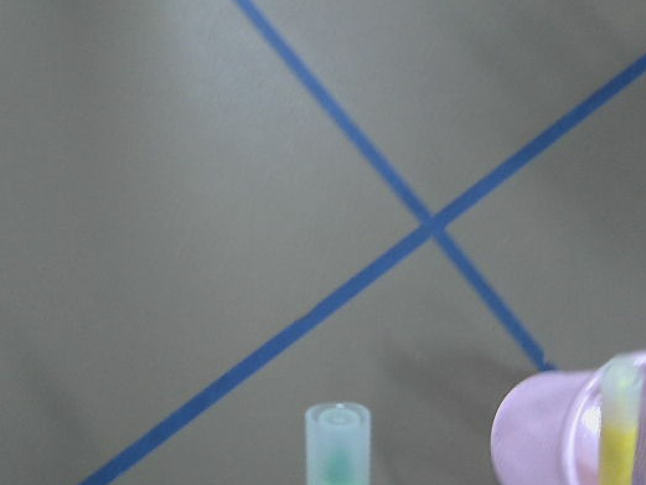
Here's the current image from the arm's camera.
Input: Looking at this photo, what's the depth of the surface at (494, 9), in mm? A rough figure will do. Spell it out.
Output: Four hundred thirty-seven millimetres
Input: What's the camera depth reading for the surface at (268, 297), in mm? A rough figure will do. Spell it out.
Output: Three hundred sixty-one millimetres
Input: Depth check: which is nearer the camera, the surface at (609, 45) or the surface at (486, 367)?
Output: The surface at (486, 367)
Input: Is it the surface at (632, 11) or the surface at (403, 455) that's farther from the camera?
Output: The surface at (632, 11)
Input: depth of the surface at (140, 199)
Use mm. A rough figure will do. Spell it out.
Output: Three hundred eighty-one millimetres
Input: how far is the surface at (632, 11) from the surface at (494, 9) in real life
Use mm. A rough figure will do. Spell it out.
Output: One hundred two millimetres
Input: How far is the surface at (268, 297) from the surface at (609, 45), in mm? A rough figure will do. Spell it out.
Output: Three hundred seven millimetres
